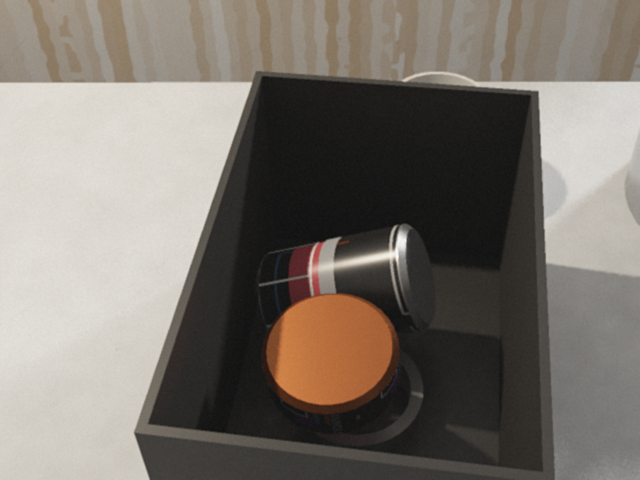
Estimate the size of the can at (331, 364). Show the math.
Real span ≈ 8.7 cm
Endpoints: (321, 294), (341, 432)
Apparent span = √((341 - 321)² + (432 - 294)²) = 139 px
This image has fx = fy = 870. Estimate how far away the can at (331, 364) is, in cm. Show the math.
Depth = focal length · real span / apparent span = 870 · 8.7 / 139 = 54.5 cm
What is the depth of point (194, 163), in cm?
81.4
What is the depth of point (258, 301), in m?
0.60
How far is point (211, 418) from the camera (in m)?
0.56
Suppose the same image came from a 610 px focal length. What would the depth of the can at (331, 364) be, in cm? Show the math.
Depth = focal length · real span / apparent span = 610 · 8.7 / 139 = 38.2 cm
